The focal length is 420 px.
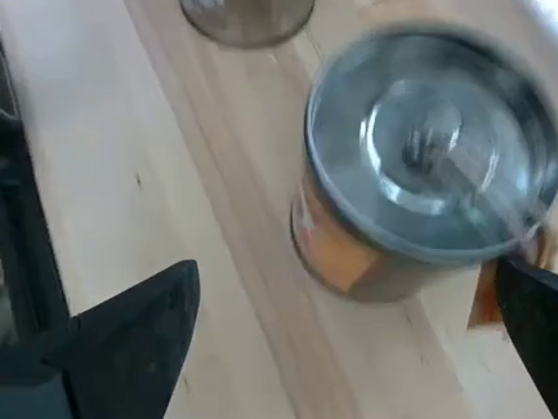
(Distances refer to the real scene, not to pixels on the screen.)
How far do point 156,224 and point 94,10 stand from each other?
126mm

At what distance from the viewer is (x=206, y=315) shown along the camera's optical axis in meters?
0.187

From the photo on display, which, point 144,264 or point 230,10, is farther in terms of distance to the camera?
point 230,10

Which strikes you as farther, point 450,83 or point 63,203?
point 63,203

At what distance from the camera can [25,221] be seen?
7.75 inches

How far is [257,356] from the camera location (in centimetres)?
18.3

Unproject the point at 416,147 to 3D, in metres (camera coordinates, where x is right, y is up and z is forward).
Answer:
(0.037, 0.016, 0.109)

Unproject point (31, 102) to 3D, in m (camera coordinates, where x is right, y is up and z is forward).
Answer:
(-0.120, 0.052, 0.216)

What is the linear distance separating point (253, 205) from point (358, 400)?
0.325 ft

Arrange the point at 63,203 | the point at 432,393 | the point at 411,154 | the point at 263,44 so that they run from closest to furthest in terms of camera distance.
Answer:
the point at 411,154 → the point at 432,393 → the point at 63,203 → the point at 263,44

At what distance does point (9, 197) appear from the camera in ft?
0.655

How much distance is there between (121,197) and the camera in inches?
7.95

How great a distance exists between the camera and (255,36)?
226 mm

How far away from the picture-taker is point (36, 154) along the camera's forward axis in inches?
8.16

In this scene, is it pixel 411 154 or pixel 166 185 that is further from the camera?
pixel 166 185

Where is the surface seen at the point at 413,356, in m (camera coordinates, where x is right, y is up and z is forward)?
(0.061, -0.066, 0.184)

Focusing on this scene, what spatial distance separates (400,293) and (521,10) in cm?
19.8

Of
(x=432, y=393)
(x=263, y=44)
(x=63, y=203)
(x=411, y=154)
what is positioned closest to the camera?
(x=411, y=154)

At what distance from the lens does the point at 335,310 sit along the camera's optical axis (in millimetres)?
189

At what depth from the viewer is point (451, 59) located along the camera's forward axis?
115 millimetres

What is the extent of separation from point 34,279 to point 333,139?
0.151 meters

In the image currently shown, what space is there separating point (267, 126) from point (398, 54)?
107 millimetres

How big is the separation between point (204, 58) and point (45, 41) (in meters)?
0.081
